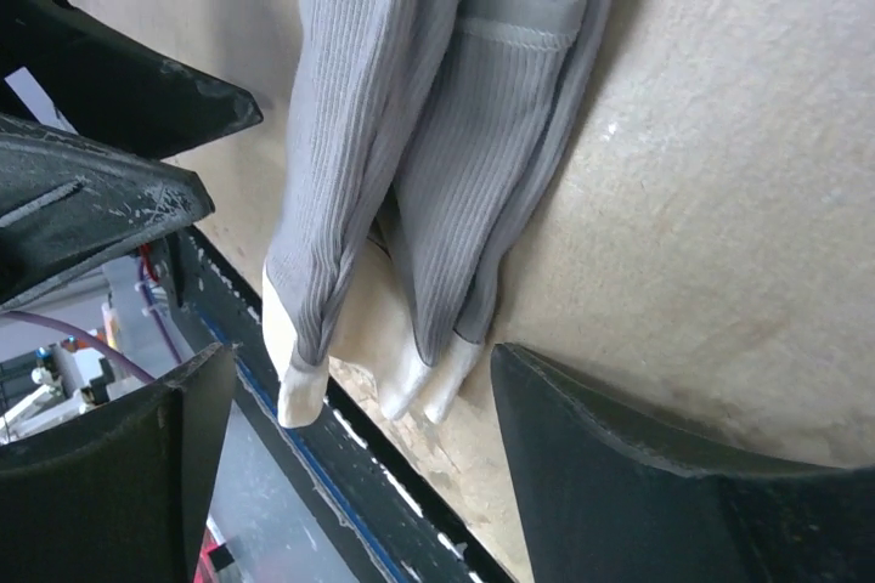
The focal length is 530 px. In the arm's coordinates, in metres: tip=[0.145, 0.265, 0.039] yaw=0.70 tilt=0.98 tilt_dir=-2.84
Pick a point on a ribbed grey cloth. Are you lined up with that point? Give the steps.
Ribbed grey cloth: pixel (376, 41)
Going straight down, the gripper lands at: (404, 335)
Gap right in the image ≈ 0.007 m (as if seen from straight overhead; perspective puts the point's pixel left of the landing spot)
Gap up in the image ≈ 0.082 m
Image right, in the arm's axes = (cos(yaw), sin(yaw)) = (cos(0.70), sin(0.70)) = (0.765, 0.644)
Image up, in the arm's axes = (-sin(yaw), cos(yaw)) = (-0.644, 0.765)
Move = gap right × image right + gap up × image up = 0.007 × (0.765, 0.644) + 0.082 × (-0.644, 0.765) = (-0.047, 0.067) m
New position = tip + move = (0.145, 0.265) + (-0.047, 0.067) = (0.098, 0.332) m
Distance to move = √((-0.047)² + 0.067²) = 0.082 m
Lined up (within 0.02 m)? 0.082 ≥ 0.02, so no
